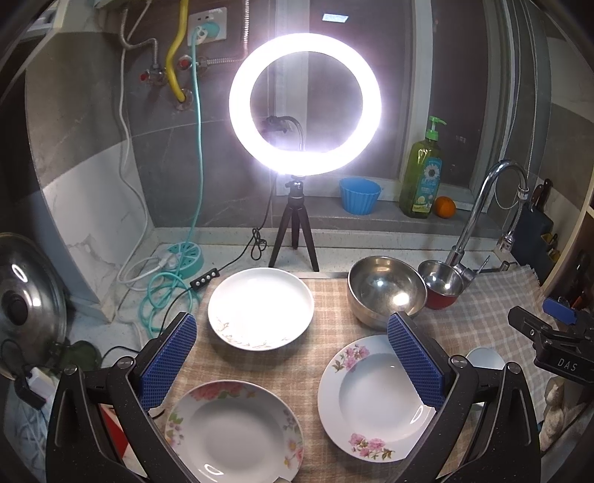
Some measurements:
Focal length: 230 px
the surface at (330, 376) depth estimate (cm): 28.0
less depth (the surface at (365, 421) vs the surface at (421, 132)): surface at (365, 421)
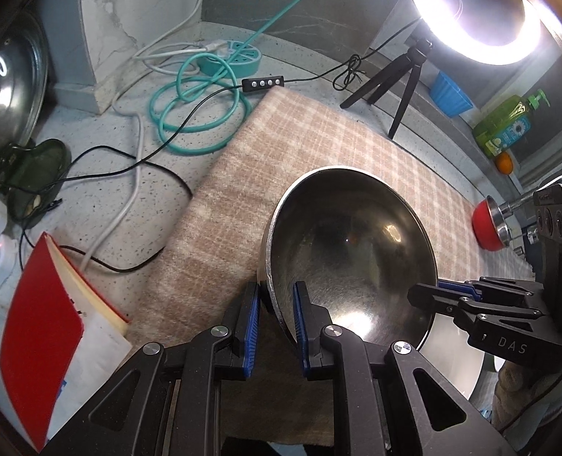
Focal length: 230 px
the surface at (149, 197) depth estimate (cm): 21.2
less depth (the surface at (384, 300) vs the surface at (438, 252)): surface at (384, 300)
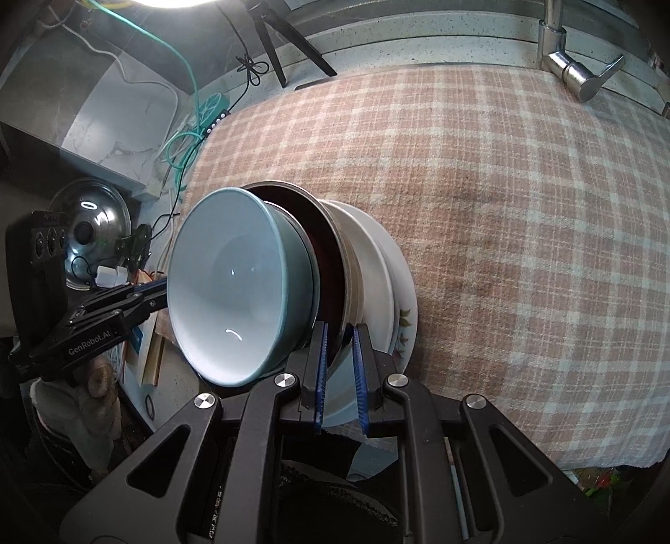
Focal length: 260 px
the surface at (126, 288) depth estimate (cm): 16.9
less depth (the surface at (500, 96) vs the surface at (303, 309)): surface at (303, 309)
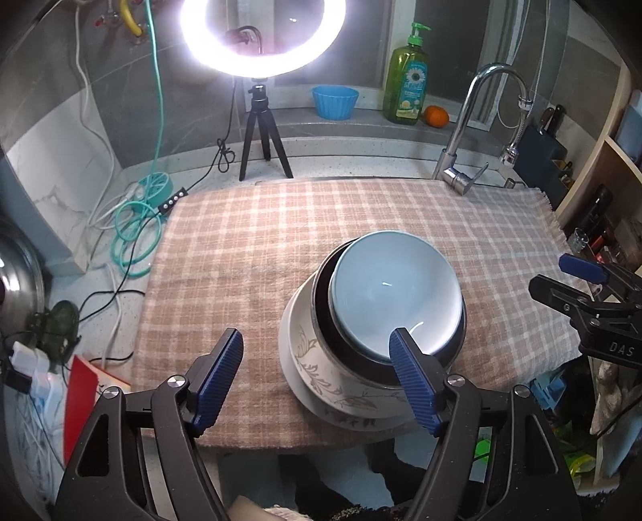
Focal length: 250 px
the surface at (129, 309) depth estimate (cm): 31.8
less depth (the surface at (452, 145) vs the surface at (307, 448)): surface at (307, 448)
